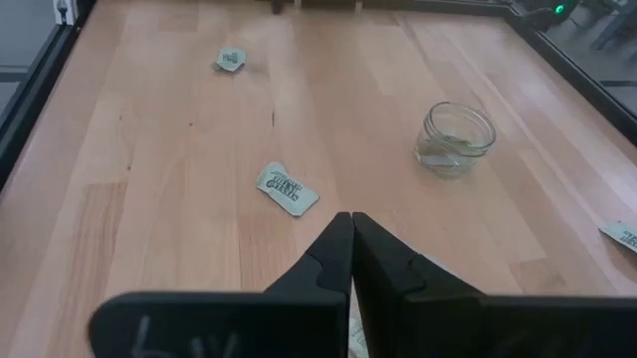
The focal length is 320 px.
1. the depth at the surface at [624, 275] (mm)? Roughly is fine.
I'd estimate 301 millimeters.
2. The surface at [44, 61] — depth (mm)? Roughly is fine.
Looks like 362 millimeters.
3. Please determine how far apart the surface at [365, 285] and the surface at [109, 19] are. (Unit: mm) Roughly is fine.
Roughly 523 millimeters in a straight line.
4. Is it the surface at [418, 103] or the surface at [365, 285] that's closer to the camera?
Looks like the surface at [365, 285].
5. The surface at [109, 19]: less than 220 millimeters from camera? Return a boolean.
False
6. Estimate how far from the lens the surface at [168, 231] is. (Unit: mm) Roughly is fine.
I'd estimate 261 millimeters.
